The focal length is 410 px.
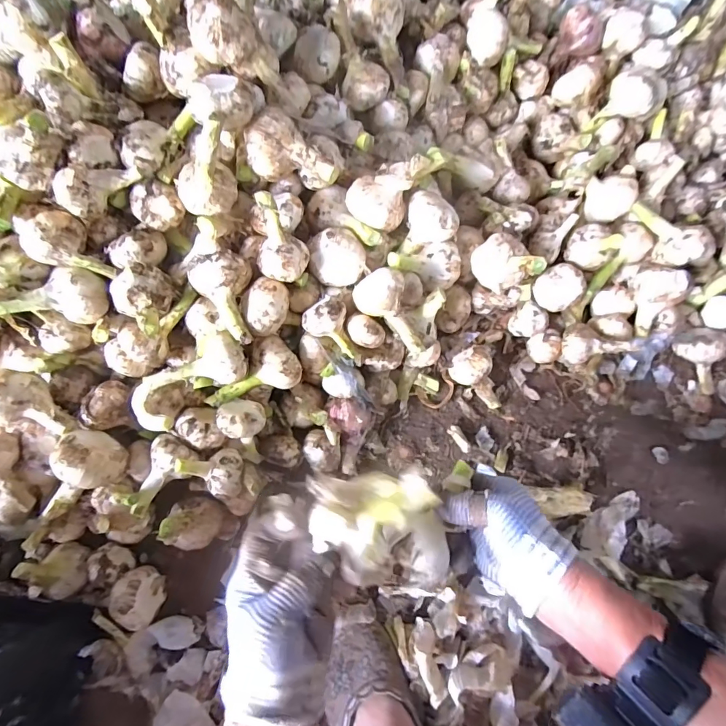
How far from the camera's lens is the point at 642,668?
25.1 centimetres

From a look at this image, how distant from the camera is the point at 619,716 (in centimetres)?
25.7

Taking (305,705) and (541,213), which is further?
(541,213)

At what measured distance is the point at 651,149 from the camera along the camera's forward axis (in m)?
0.54

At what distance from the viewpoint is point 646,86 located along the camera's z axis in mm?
507

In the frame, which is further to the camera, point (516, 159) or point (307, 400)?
point (516, 159)

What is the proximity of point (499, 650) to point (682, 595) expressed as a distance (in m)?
0.23

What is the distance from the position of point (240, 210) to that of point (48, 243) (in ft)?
0.60

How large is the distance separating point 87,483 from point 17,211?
27.8cm

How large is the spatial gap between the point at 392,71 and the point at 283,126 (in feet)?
0.60

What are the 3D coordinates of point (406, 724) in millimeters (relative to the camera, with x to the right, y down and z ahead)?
(41, 341, 388)

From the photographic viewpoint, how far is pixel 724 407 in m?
0.53

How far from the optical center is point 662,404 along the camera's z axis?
52.8cm

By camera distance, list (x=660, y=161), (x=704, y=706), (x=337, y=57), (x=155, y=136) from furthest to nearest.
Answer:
(x=660, y=161)
(x=337, y=57)
(x=155, y=136)
(x=704, y=706)

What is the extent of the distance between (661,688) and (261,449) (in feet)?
1.32

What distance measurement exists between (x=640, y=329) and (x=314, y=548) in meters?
0.47

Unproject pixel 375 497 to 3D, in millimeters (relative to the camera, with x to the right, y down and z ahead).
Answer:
(9, 96, 293)

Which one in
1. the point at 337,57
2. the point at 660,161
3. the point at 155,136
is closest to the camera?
the point at 155,136

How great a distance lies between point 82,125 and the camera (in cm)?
38.3

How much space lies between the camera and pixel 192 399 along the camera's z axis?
473 mm

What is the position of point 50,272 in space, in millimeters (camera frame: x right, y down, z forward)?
(-321, -93, 423)

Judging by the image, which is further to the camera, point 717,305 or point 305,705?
point 717,305

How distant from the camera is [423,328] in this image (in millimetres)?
457
